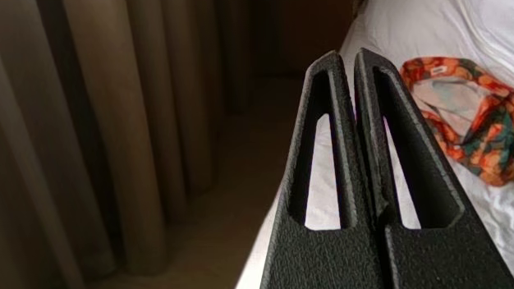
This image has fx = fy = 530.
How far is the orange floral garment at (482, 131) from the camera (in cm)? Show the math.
Real size: about 19.3 cm
Edge pixels: (465, 165), (507, 86)
Size in pixels = sqrt((507 - 465)^2 + (165 - 86)^2) = 89 px
Depth = focal length * real size / size in pixels = 530 * 19.3 / 89 = 114.9 cm
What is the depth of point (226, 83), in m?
2.12
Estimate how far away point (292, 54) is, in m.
2.29
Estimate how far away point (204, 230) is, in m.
1.70
